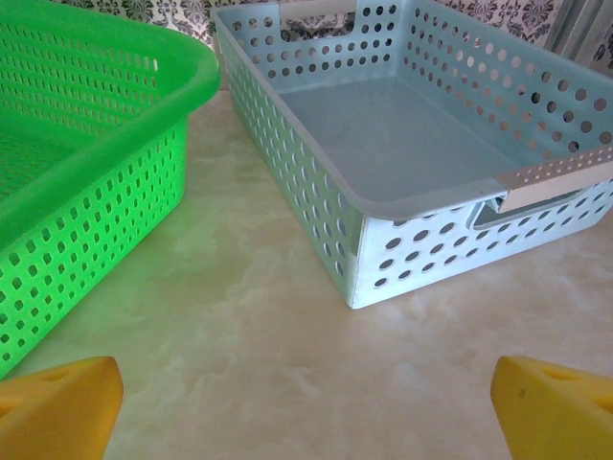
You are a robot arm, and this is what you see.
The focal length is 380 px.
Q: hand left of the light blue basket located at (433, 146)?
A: Yes
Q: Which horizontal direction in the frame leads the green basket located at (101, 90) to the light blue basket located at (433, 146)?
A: Right
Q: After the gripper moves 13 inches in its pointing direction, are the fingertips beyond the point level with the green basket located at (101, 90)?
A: Yes
